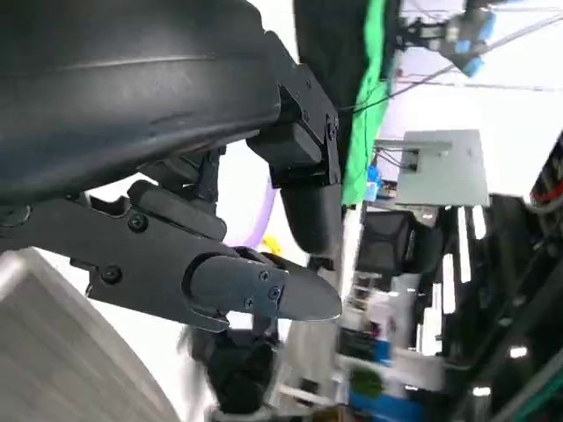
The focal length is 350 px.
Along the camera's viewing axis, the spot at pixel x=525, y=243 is 3.94 meters out.
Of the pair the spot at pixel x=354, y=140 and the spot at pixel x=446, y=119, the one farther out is the spot at pixel x=446, y=119.
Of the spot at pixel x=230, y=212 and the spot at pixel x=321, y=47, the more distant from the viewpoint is the spot at pixel x=321, y=47.
